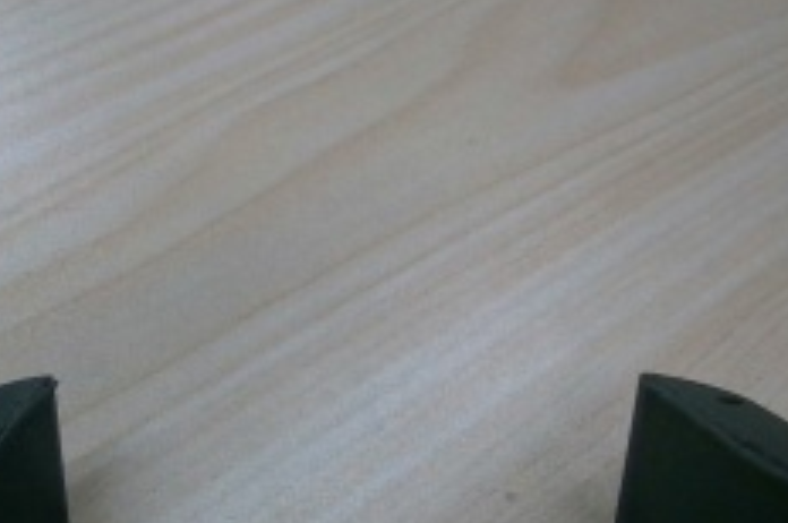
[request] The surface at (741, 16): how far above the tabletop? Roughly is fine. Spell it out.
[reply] zero centimetres
